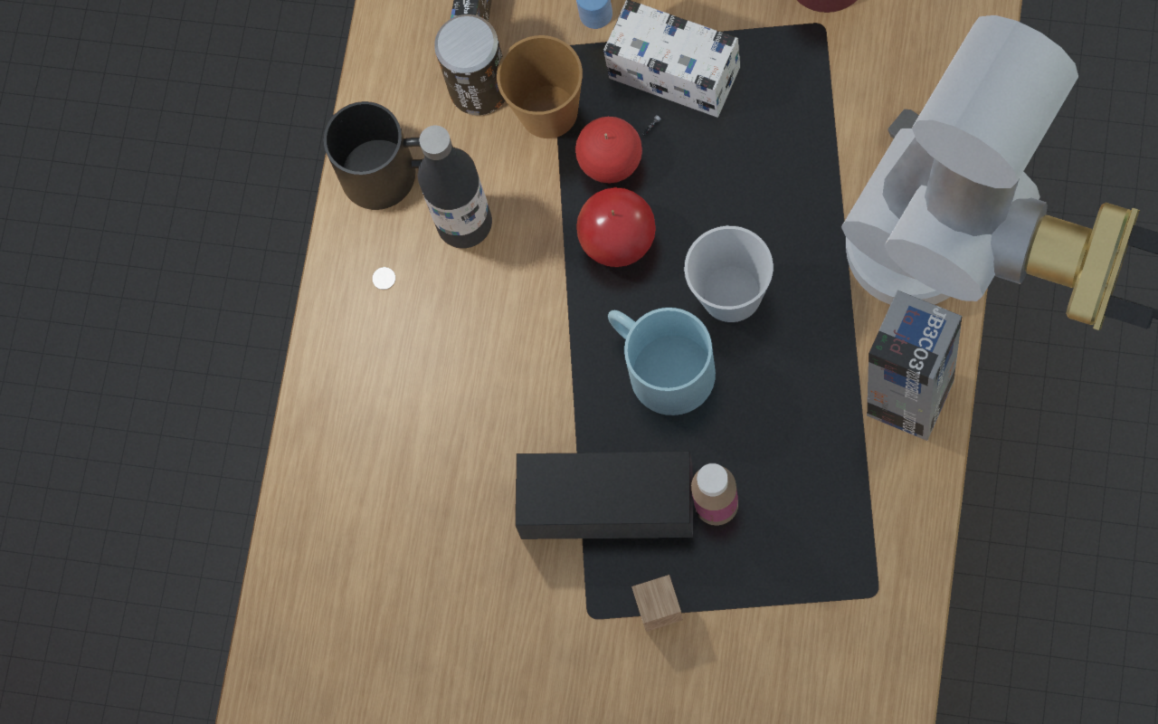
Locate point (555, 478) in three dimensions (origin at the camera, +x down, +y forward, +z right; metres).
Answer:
(0.117, 2.867, -0.024)

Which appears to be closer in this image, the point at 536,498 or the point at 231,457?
the point at 536,498

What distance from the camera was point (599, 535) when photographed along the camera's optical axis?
9.486ft

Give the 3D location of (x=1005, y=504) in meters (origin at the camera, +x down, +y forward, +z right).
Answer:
(0.178, 3.567, 0.533)

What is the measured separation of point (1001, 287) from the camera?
3.65 m

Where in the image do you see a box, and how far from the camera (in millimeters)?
(672,58), 2976 millimeters

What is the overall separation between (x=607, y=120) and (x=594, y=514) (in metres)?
0.42

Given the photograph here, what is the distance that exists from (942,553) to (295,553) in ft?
2.16

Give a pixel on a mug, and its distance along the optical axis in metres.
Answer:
(668, 358), 2.952 metres

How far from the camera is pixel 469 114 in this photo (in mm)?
3060

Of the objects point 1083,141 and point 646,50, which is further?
point 1083,141

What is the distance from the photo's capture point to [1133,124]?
145.87 inches

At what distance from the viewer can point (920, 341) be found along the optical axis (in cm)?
271.8

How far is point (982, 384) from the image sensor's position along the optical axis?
3617 mm

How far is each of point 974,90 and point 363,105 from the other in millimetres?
758

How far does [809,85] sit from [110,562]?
1176 mm

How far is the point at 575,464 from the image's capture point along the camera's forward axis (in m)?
2.87

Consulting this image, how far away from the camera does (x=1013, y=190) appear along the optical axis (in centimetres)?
259.5
